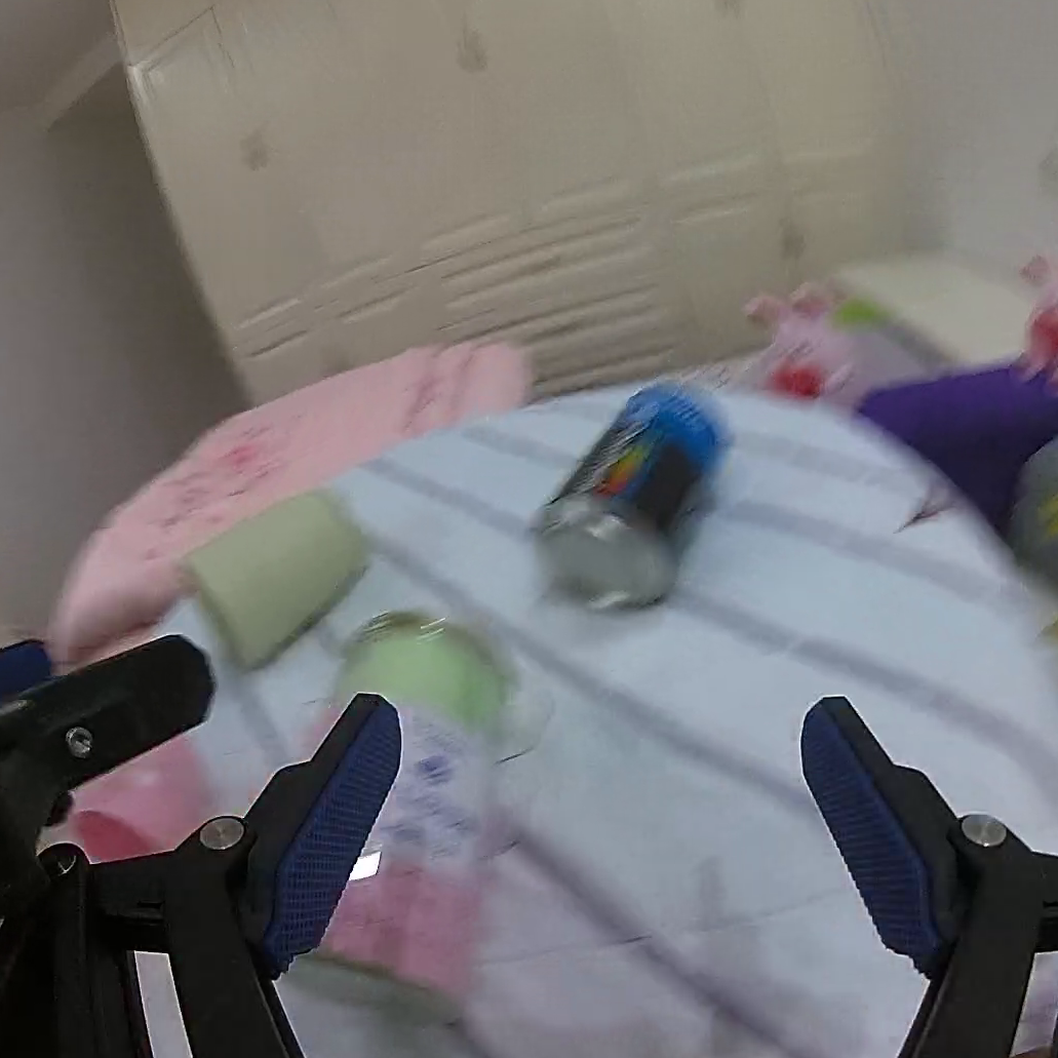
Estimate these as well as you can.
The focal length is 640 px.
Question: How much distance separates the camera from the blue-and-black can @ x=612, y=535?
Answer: 26.7 cm

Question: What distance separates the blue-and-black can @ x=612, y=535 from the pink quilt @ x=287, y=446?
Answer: 117.0 cm

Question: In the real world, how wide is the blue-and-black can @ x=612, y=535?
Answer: 6.1 cm

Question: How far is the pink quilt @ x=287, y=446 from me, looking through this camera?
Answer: 121.4 cm

